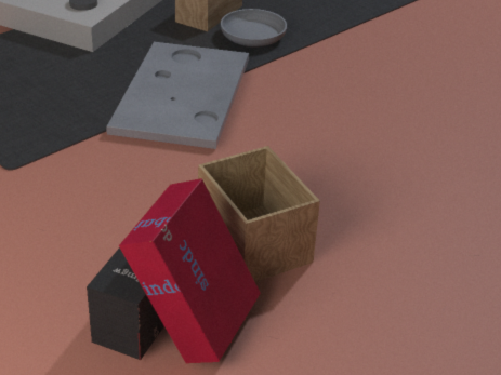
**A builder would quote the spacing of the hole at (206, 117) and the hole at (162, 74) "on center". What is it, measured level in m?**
0.085

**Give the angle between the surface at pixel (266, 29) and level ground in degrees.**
1

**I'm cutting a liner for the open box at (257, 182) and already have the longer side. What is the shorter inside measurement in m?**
0.054

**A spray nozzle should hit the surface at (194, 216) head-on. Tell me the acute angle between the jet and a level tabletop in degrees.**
28

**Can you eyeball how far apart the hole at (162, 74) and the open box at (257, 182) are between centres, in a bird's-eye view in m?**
0.245

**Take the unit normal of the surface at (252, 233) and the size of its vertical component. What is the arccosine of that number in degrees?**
90

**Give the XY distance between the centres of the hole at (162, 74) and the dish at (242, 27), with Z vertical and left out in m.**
0.131

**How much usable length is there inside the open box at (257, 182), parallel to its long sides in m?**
0.070

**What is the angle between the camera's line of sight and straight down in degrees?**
53

